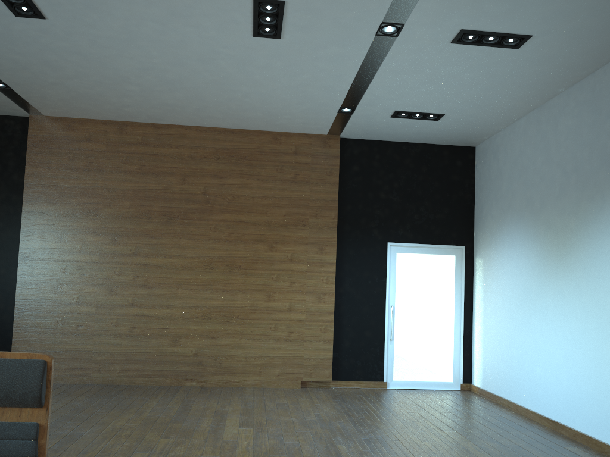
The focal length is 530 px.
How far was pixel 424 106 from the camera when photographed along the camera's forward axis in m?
6.50

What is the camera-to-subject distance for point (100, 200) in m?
7.45

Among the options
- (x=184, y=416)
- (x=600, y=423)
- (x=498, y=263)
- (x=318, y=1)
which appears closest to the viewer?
(x=318, y=1)

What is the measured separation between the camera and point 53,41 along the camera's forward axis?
16.8ft

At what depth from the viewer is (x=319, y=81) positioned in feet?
19.2

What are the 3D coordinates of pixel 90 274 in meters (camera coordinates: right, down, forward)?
(-2.99, 0.30, 7.36)

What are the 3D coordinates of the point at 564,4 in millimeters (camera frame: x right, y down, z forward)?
(2027, -1943, 4123)

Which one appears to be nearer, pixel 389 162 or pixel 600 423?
pixel 600 423

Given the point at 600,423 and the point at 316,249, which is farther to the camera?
the point at 316,249

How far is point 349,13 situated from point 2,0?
2.88 m

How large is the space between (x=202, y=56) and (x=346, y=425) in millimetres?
4081

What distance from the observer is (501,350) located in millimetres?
7006

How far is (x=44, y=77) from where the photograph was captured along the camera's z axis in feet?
19.8

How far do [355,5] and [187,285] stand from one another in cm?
456

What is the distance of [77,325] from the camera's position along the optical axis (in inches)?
288

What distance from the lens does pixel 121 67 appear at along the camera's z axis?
223 inches

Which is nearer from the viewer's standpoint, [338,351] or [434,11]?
[434,11]

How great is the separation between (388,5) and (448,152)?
165 inches

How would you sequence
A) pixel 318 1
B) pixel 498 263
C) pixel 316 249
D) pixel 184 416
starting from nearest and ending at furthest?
1. pixel 318 1
2. pixel 184 416
3. pixel 498 263
4. pixel 316 249

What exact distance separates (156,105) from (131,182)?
1267mm

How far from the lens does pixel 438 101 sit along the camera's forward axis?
6.30 m

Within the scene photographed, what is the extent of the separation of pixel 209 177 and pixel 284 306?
2.16 meters

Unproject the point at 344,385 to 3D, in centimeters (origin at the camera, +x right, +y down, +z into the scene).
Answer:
(58, 193, 768)
